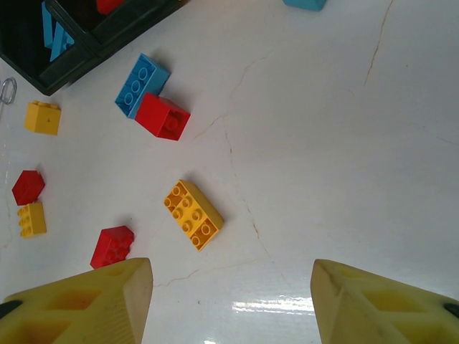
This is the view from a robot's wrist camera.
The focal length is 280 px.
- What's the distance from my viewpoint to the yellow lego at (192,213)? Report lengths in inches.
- I'd estimate 10.2 inches.
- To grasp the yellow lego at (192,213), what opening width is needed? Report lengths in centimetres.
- 3.6 centimetres, roughly.
